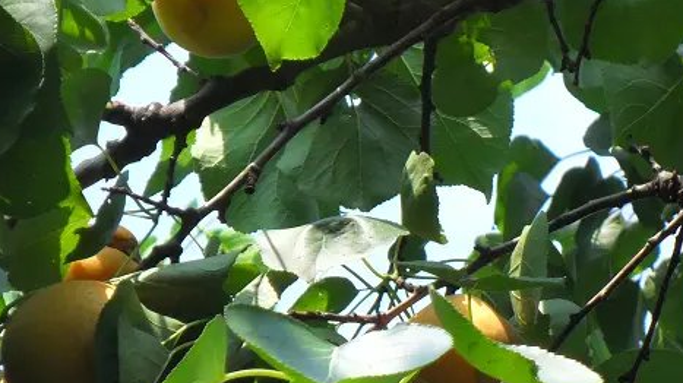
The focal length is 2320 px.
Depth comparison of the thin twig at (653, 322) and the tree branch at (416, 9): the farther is the tree branch.
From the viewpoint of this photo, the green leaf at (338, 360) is 645 mm away.
